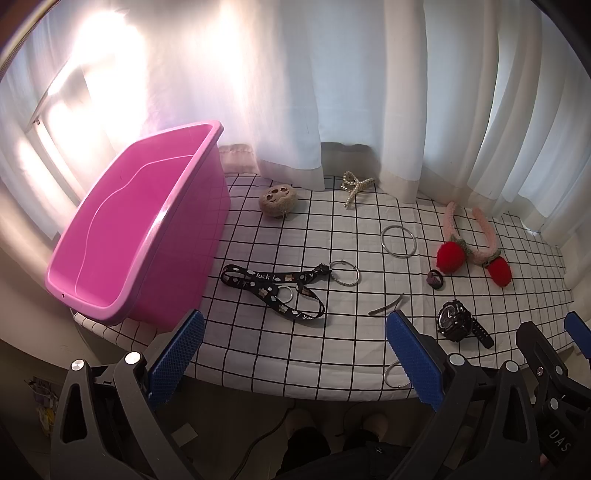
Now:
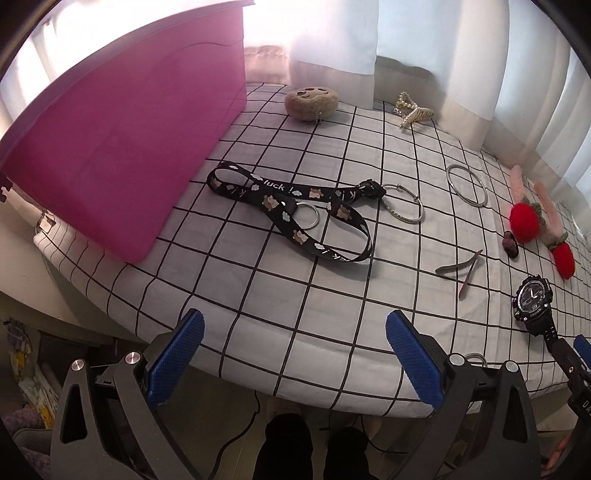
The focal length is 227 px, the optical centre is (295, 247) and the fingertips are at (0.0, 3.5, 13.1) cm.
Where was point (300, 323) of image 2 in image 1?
[290, 355]
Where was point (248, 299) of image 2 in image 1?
[260, 347]
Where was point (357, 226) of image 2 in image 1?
[314, 297]
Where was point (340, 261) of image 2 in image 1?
[307, 319]
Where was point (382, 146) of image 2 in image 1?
[331, 228]
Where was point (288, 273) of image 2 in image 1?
[279, 329]
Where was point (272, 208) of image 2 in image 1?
[265, 295]
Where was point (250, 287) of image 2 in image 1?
[260, 340]
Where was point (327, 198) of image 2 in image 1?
[296, 280]
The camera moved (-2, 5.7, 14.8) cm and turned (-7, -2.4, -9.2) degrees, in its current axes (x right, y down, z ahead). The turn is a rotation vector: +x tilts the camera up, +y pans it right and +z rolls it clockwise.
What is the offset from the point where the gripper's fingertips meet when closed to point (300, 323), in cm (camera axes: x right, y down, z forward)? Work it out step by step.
Match in image 1: (290, 355)
Lens distortion: too large to triangulate
Depth by eye ≈ 16.6 cm
Right of the camera ≈ 0.4 cm
Down from the camera ≈ 5.8 cm
From the fingertips = (right, down, depth) − fingertips = (0.4, 5.8, 16.6) − (0.0, 3.5, 13.1) = (0.4, 2.3, 3.5) cm
Between the fingers? no
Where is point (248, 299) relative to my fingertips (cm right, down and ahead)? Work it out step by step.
Match in image 1: (260, 347)
Lens distortion: too large to triangulate
Depth by eye ≈ 17.5 cm
Right of the camera ≈ -3.8 cm
Down from the camera ≈ 4.2 cm
From the fingertips = (right, down, depth) − fingertips = (-3.8, 4.2, 17.5) − (0.0, 3.5, 13.1) = (-3.8, 0.7, 4.4) cm
Between the fingers? no
